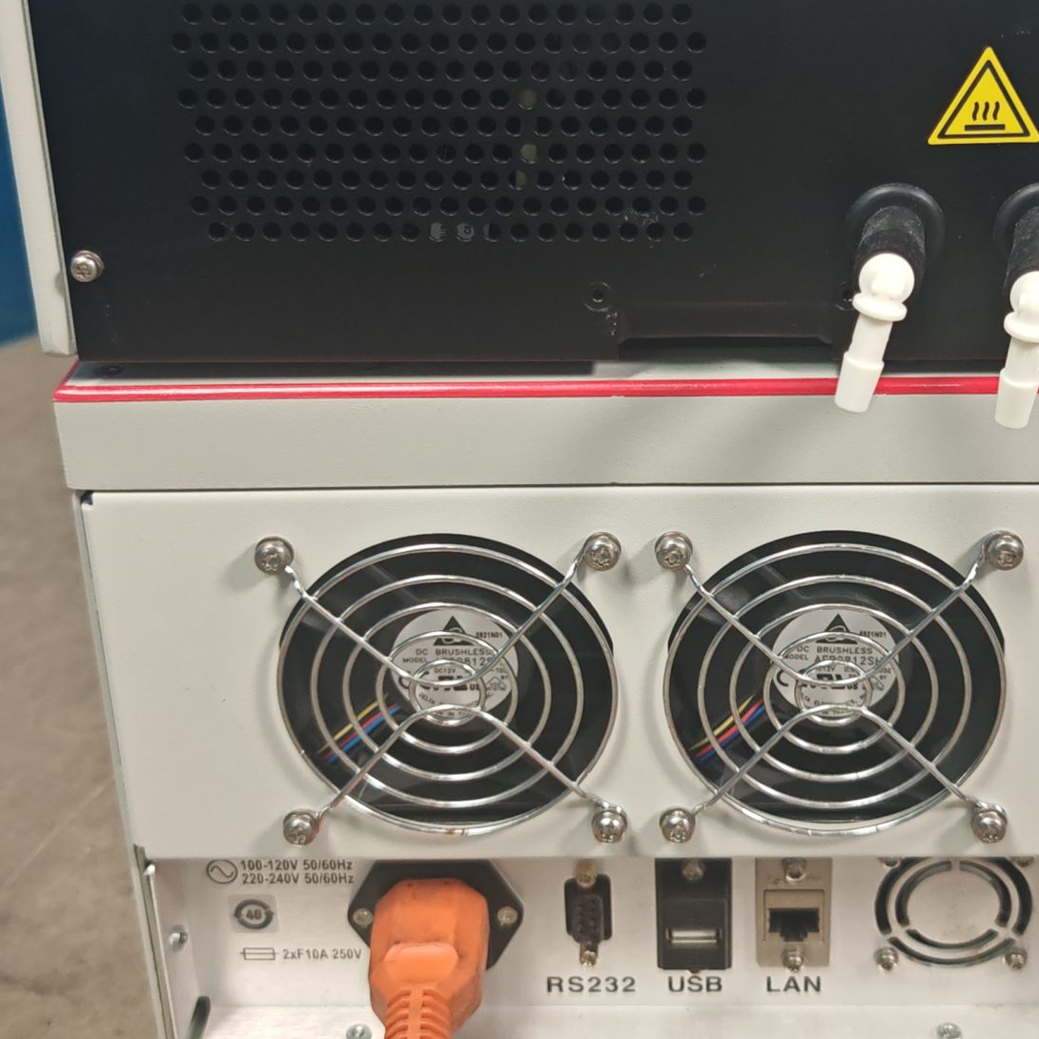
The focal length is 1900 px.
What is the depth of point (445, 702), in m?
0.425
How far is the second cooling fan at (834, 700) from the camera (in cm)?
43.6
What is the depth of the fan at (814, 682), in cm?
43.6
